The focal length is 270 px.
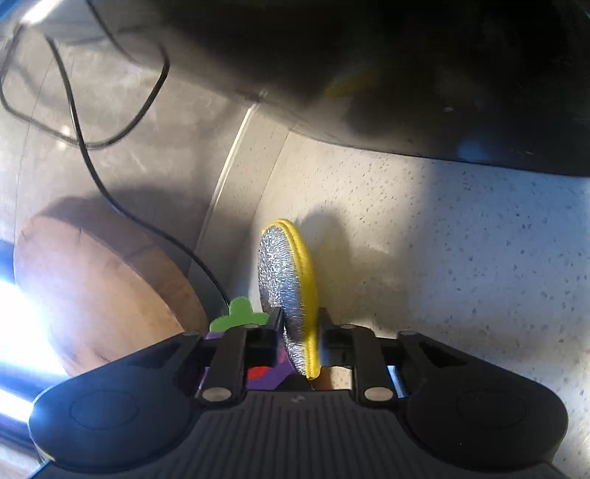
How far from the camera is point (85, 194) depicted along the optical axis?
250 millimetres

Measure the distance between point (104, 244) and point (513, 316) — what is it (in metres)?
0.267

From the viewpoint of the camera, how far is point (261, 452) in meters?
0.040

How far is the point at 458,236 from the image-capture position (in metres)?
0.095

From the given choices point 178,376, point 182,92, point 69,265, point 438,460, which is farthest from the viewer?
point 182,92

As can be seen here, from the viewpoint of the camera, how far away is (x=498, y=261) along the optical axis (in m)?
0.078

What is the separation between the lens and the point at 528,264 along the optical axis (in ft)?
0.220

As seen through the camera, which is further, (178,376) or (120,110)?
(120,110)

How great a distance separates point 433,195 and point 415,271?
3.5cm

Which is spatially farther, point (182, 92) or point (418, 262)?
point (182, 92)

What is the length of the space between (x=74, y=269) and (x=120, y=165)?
0.436ft

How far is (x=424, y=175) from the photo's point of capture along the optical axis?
4.48 inches

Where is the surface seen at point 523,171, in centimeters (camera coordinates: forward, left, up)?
(7.2, -8.3, 3.0)

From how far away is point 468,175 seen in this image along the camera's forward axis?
0.310 ft

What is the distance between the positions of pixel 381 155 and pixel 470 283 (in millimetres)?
87

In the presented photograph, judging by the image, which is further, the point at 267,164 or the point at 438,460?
the point at 267,164

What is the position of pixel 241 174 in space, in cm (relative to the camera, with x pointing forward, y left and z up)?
(30.7, 6.5, 9.1)

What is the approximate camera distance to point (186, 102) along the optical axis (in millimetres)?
275

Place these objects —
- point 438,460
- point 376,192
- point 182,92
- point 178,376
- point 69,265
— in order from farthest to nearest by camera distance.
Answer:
1. point 182,92
2. point 69,265
3. point 376,192
4. point 178,376
5. point 438,460

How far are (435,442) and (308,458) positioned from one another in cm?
2.5

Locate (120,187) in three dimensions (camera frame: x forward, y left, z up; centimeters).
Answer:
(27.0, 20.9, 7.6)

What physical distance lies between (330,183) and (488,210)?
109 mm

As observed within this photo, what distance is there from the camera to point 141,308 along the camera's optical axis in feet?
0.743
